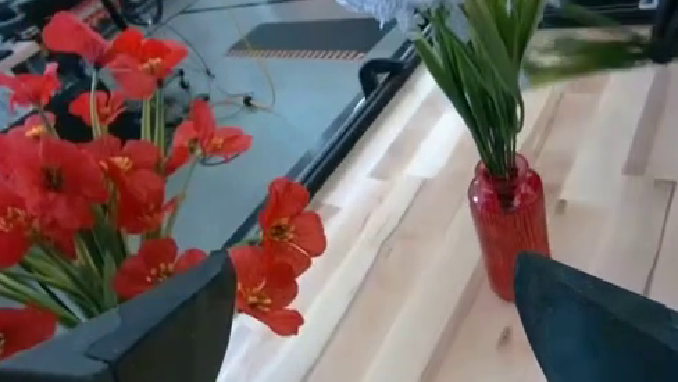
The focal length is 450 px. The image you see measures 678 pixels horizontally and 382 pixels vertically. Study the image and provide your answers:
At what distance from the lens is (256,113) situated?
8.625 ft

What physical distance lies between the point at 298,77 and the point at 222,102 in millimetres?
525

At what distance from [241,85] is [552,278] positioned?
9.987 ft

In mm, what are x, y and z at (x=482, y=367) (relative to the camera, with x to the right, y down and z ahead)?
(110, 136, 345)

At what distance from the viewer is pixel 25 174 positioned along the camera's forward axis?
0.500 feet

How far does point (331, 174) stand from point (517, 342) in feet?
1.02

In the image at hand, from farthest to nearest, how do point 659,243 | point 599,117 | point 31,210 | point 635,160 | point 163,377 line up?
point 599,117 → point 635,160 → point 659,243 → point 31,210 → point 163,377

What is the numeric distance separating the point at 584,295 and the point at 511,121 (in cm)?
19.7

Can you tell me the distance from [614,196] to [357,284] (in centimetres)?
25.2

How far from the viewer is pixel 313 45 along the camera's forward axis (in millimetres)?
3034

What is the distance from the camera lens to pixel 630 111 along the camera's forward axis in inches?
18.85

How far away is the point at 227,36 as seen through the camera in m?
3.78

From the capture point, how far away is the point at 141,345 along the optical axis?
64 millimetres

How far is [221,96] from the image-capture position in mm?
2948

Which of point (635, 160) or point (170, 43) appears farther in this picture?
point (635, 160)

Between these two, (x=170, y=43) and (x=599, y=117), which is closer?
(x=170, y=43)

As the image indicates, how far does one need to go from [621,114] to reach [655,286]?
8.55 inches

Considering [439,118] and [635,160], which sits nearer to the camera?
[635,160]

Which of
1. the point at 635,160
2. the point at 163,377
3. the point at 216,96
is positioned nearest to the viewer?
the point at 163,377

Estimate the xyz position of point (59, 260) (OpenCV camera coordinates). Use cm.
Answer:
(-10.6, 2.6, 16.8)

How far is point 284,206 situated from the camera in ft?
0.50

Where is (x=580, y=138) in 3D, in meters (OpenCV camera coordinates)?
(0.256, -0.056, 0.479)

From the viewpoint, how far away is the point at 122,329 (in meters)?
0.07
